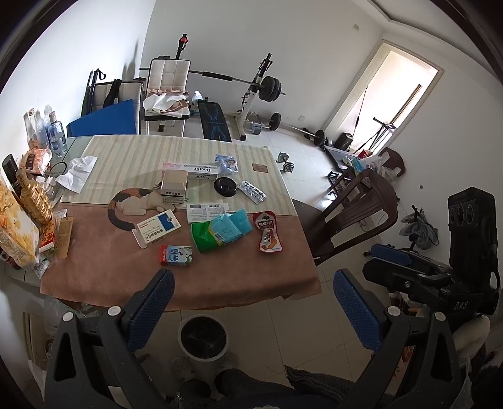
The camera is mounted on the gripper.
Measured point to point, the milk carton at [176, 255] and the table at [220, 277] are 133 mm apart.
Checking the red pouch against the milk carton, the farther from the camera turns out to be the red pouch.
Comparing the green packet and the waste bin, the smaller distance from the camera belongs to the green packet.
